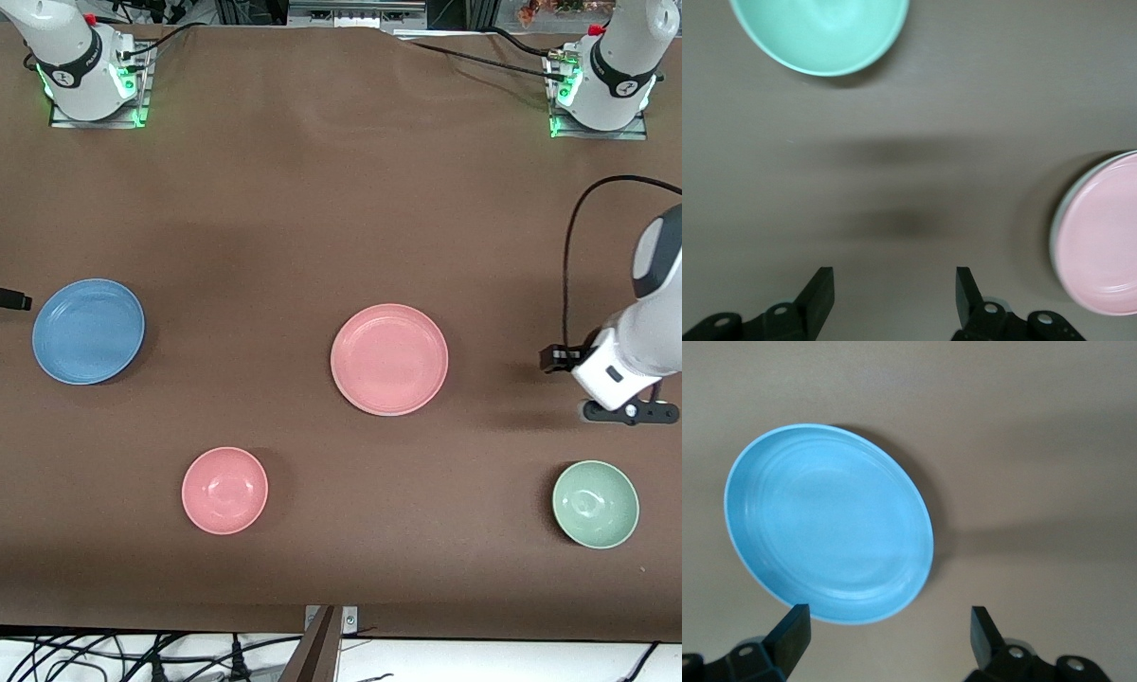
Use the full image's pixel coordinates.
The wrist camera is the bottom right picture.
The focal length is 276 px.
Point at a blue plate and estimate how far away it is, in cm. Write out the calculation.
Pixel: (827, 522)
Opposite edges: (728, 473), (929, 573)
Size in pixels = sqrt((929 - 728)^2 + (573 - 473)^2) = 225 px
True size: about 20.0 cm
Depth = focal length * true size / size in pixels = 276 * 20.0 / 225 = 24.5 cm
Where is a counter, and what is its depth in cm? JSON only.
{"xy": [1037, 447], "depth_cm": 21.7}
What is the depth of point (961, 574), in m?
0.273
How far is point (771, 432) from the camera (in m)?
0.217
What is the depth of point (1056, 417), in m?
0.206
